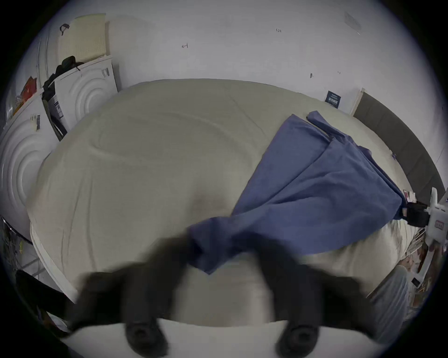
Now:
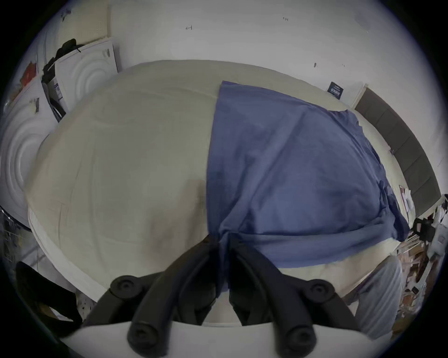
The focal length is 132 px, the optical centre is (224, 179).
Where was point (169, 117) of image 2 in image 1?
[164, 149]
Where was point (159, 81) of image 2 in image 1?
[155, 105]
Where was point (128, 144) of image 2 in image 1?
[124, 180]
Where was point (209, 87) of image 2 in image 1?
[206, 110]
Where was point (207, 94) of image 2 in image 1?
[204, 119]
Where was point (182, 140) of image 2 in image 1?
[178, 177]
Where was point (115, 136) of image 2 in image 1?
[110, 169]
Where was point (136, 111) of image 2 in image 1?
[131, 141]
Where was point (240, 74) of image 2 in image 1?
[237, 93]
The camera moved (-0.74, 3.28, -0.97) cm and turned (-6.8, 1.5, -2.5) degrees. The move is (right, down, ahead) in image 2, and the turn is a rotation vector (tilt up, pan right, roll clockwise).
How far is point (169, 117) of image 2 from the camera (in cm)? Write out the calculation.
In image 1: (164, 149)
Lens distortion: too large to triangulate
Depth by eye ≈ 22.1 cm
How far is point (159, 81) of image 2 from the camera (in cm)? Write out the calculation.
In image 1: (155, 105)
Lens distortion: too large to triangulate
Depth by eye ≈ 33.9 cm
